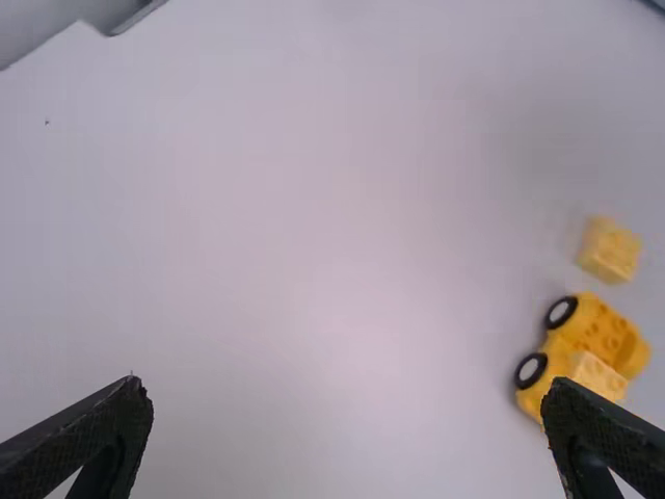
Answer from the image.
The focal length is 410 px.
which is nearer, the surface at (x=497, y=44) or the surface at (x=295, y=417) the surface at (x=295, y=417)
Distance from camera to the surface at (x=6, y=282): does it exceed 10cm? yep
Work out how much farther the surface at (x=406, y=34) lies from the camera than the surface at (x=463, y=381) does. 8.0cm
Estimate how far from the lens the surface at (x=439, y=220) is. 30.2cm
